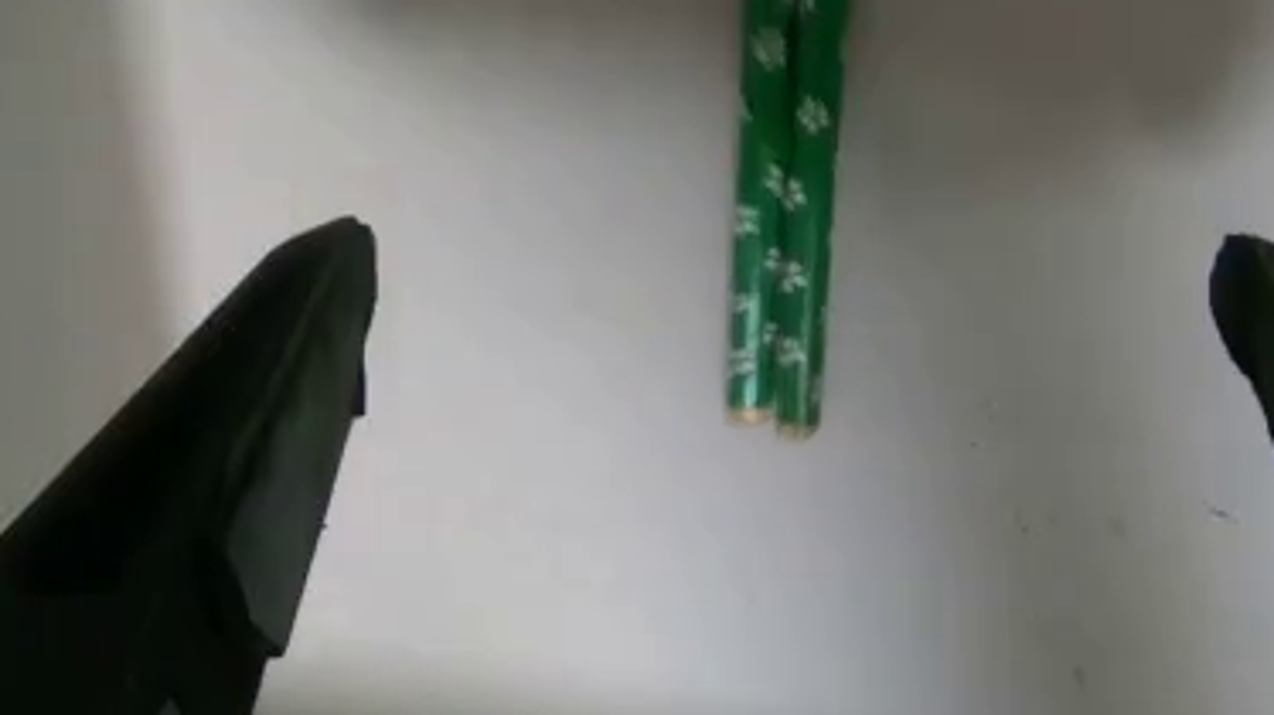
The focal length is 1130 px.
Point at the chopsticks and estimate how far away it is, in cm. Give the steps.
Pixel: (795, 124)
Endpoints: (742, 52), (847, 58)
Apparent size = √((847 − 742)² + (58 − 52)²) = 105 px
True size ≈ 1.4 cm
Depth = focal length × true size / apparent size = 1130 × 1.4 / 105 = 15.1 cm
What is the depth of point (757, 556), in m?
0.196
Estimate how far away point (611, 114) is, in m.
0.162
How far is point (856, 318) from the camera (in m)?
0.172
